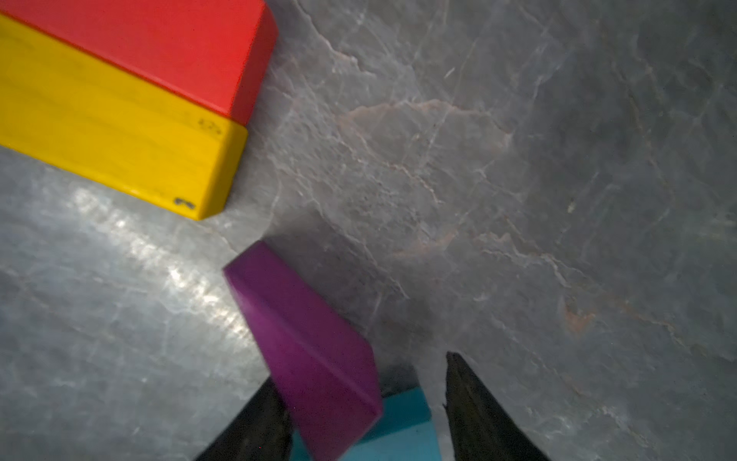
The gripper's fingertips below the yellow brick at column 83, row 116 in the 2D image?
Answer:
Yes.
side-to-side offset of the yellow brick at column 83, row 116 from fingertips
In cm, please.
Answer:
Should be 7.3cm to the left.
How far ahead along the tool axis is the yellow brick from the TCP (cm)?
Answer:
Looks like 0.7cm.
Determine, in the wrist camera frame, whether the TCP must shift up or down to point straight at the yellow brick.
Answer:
I'd say up.
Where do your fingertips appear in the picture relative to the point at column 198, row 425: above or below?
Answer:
In the picture, the fingertips are above the point at column 198, row 425.
